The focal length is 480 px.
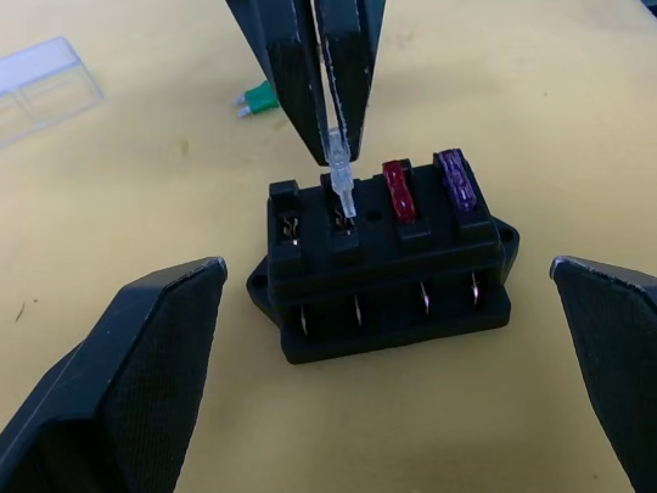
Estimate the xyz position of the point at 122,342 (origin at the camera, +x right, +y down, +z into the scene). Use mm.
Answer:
(-27, 13, 65)

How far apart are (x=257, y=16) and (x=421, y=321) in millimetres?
84

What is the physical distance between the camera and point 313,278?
117 mm

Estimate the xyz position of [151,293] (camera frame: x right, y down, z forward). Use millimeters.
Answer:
(-27, 7, 74)

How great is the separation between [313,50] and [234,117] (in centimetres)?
11.9

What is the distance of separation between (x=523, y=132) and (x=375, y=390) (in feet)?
0.375

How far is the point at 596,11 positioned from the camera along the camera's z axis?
0.227 meters

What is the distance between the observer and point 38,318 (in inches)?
6.11

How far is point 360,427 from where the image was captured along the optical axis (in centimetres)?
12.1

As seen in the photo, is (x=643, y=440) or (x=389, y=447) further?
(x=389, y=447)

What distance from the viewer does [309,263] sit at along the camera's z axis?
0.392 feet

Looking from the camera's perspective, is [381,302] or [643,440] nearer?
[643,440]

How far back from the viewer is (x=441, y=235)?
11.9 cm

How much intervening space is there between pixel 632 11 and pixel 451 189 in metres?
0.184

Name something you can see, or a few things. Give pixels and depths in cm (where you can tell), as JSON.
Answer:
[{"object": "black fuse box", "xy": [387, 280], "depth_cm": 12.0}, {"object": "purple fuse", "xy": [455, 181], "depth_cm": 12.2}, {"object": "clear cover", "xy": [21, 94]}, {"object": "red fuse", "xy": [399, 191], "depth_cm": 12.3}, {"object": "green fuse", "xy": [256, 99], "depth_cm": 20.2}]

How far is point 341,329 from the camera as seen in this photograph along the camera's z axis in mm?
129

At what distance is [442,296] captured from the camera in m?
0.131

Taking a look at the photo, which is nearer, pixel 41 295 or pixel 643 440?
pixel 643 440
